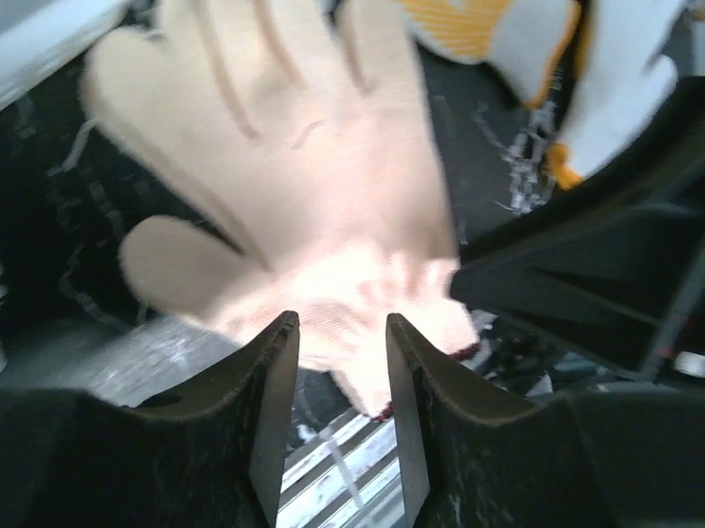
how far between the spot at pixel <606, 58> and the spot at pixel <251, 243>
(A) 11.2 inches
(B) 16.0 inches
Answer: A
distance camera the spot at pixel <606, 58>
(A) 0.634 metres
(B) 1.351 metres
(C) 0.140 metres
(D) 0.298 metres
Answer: D
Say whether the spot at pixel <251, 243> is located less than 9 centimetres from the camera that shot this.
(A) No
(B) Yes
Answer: A
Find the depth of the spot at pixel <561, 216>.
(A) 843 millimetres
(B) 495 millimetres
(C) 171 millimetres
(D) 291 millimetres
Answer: C
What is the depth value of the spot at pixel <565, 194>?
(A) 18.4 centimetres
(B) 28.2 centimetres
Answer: A
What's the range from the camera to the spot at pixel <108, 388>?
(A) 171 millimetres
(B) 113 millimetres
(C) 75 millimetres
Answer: A
